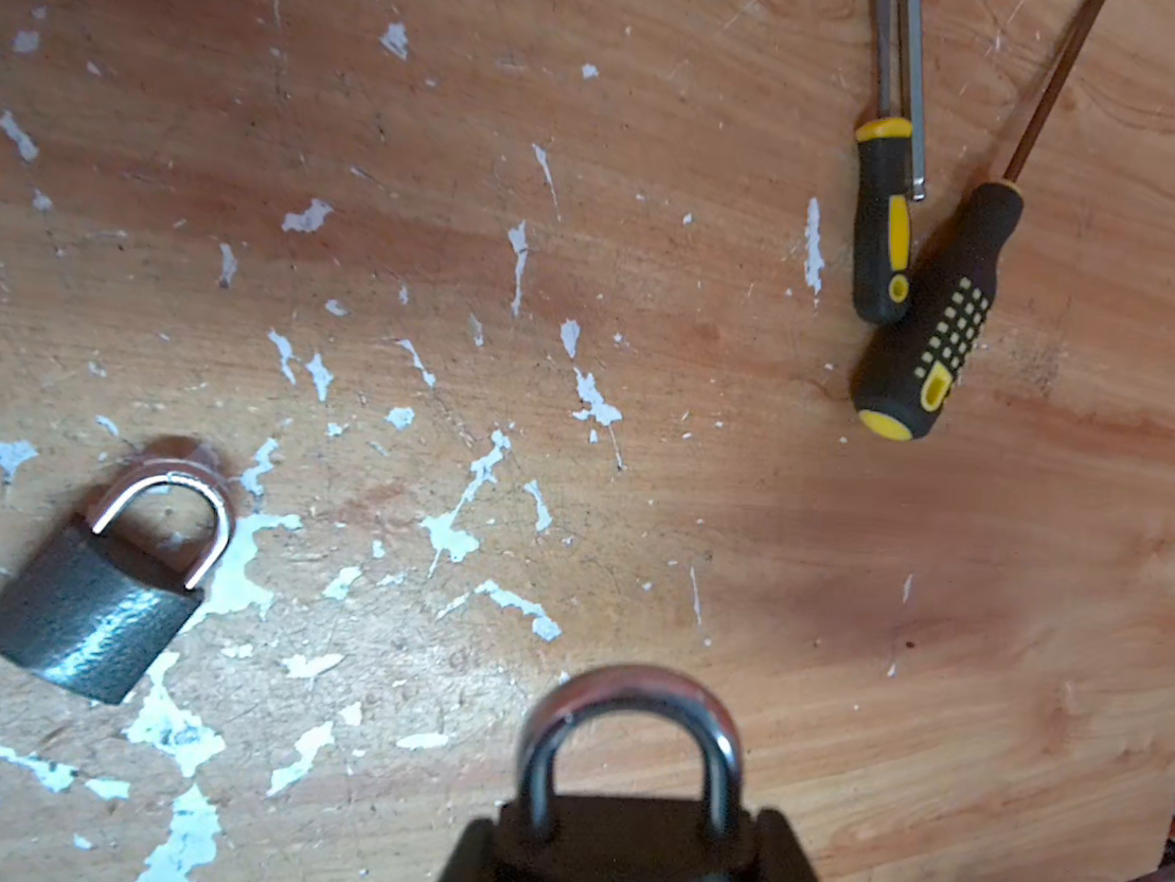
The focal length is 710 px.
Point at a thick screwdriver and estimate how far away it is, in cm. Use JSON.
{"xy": [914, 359], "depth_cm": 23.7}
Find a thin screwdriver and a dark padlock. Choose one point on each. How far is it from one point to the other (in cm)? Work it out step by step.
Thin screwdriver: at (893, 135), depth ≈ 23.2 cm
Dark padlock: at (618, 872), depth ≈ 8.0 cm
Offset in the image plane ≈ 16.5 cm
Depth offset = 23.2 − 8.0 = 15.2 cm
Total distance = √(offset in the image plane² + depth offset²) = √(16.5² + 15.2²) = 22.4 cm
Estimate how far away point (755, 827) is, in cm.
8.9
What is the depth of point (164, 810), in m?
0.181
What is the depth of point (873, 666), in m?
0.295
